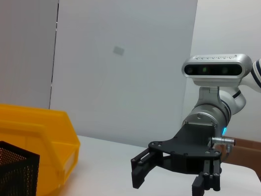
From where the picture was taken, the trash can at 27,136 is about 439mm away.
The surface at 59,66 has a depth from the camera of 887mm.
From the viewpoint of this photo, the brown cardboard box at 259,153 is 2315mm away.
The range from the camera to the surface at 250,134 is 2594mm.
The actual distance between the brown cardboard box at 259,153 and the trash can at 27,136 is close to 2216mm.
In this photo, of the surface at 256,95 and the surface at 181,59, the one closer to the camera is the surface at 181,59.
